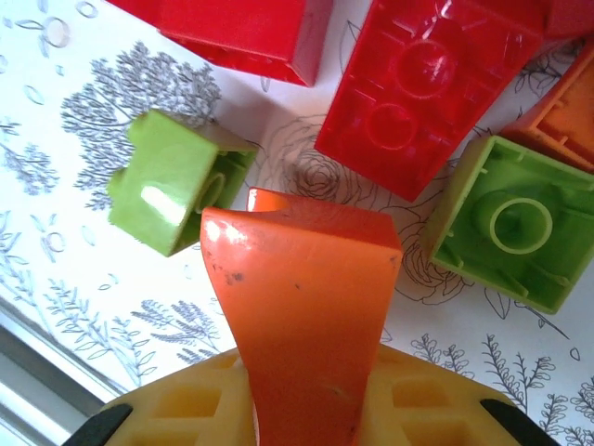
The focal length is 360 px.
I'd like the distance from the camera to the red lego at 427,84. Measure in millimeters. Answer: 80 mm
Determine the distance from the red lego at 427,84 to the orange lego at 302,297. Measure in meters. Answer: 0.054 m
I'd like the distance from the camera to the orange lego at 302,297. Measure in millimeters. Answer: 71 mm
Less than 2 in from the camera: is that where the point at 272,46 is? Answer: no
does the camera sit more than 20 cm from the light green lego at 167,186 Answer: no
